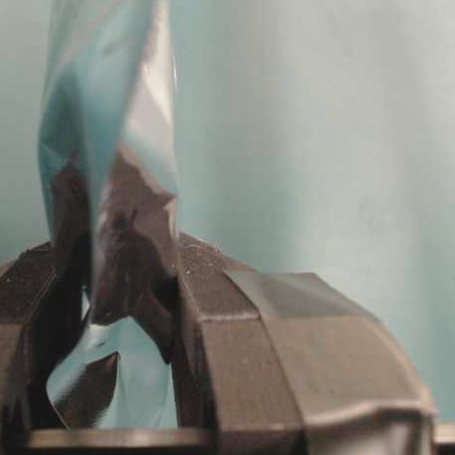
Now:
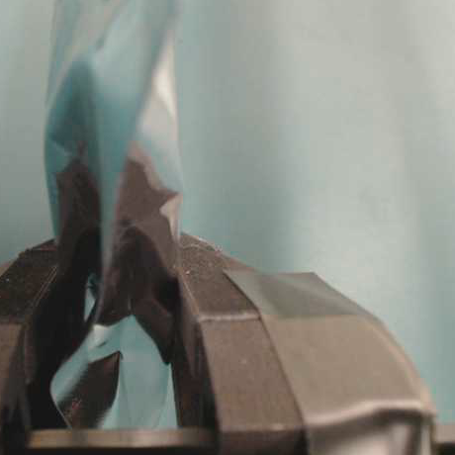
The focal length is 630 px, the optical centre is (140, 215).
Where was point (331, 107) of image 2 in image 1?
[328, 117]
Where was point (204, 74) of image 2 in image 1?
[202, 82]
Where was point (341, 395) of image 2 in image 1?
on the gripper
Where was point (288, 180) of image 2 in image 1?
[287, 187]
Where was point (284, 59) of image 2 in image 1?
[281, 69]
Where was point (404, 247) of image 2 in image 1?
[401, 255]
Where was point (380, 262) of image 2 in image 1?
[378, 269]
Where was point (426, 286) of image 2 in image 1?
[424, 293]
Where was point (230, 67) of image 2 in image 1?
[229, 76]
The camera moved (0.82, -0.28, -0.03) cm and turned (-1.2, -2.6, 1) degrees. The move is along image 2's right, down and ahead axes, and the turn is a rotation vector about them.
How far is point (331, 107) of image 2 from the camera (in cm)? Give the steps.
Match in image 1: (328, 117)
Lens distortion: small
Corrected for the turn = (328, 117) rotated by (1.2, 2.6, -1) degrees = (358, 98)
Shift in x = 358 − 331 = 27 px
Pixels from centre = 358 − 140 = 218 px
Depth = (focal length × move right − pixels from centre × move ahead) / shift = (630 × 0.82 − 218 × (-0.03)) / 27 = (516.6 − (-6.54)) / 27 = 523.14 / 27 = 19.4 cm
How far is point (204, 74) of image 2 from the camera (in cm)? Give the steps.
Match in image 1: (202, 82)
Lens distortion: small
Corrected for the turn = (202, 82) rotated by (1.2, 2.6, -1) degrees = (229, 66)
Shift in x = 229 − 204 = 25 px
Pixels from centre = 229 − 140 = 89 px
Depth = (focal length × move right − pixels from centre × move ahead) / shift = (630 × 0.82 − 89 × (-0.03)) / 25 = (516.6 − (-2.67)) / 25 = 519.27 / 25 = 20.8 cm
